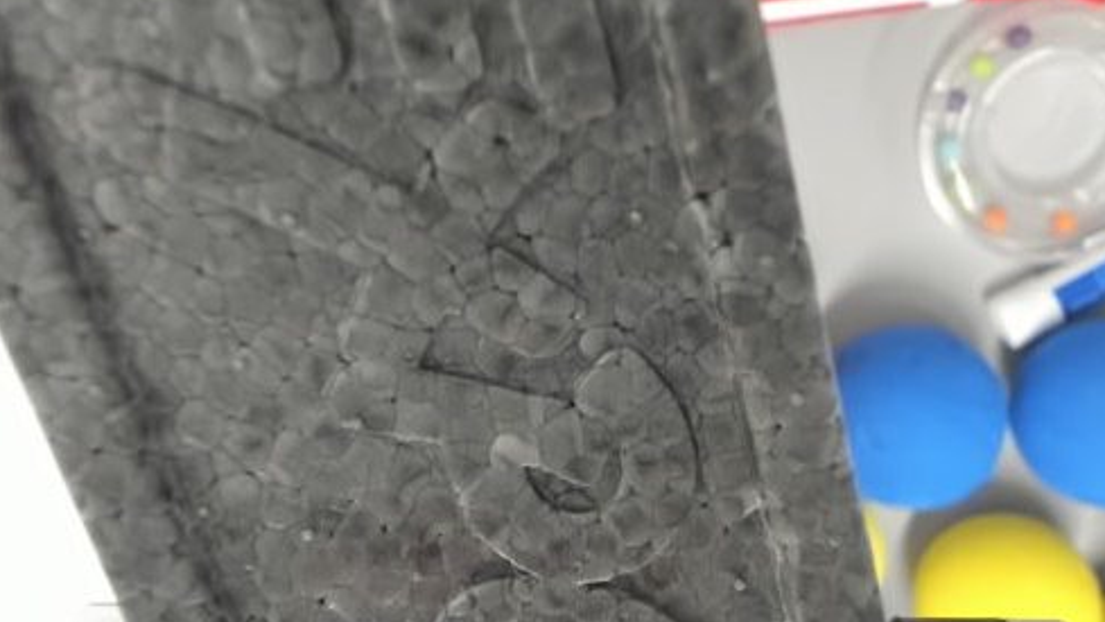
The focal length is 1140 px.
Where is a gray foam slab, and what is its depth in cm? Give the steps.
Pixel: (437, 315)
Opposite edges: (36, 407), (807, 252)
Size in the image = √((807 − 36)² + (407 − 252)²) = 786 px
True size ≈ 4.9 cm
Distance = focal length × true size ÷ size in the image = 1140 × 4.9 ÷ 786 = 7.1 cm
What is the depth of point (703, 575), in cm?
7.9
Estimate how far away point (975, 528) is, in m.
0.406
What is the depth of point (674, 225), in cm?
6.9
